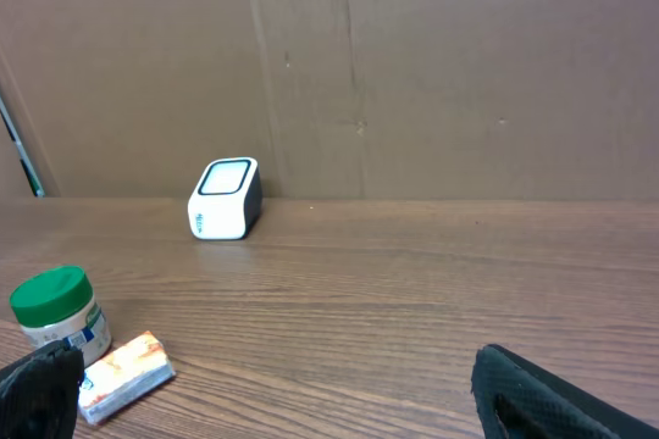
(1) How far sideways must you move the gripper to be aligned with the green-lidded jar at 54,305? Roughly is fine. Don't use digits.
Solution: Twenty centimetres to the left.
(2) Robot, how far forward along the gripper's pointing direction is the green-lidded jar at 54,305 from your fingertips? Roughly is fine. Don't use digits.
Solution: Twenty centimetres.
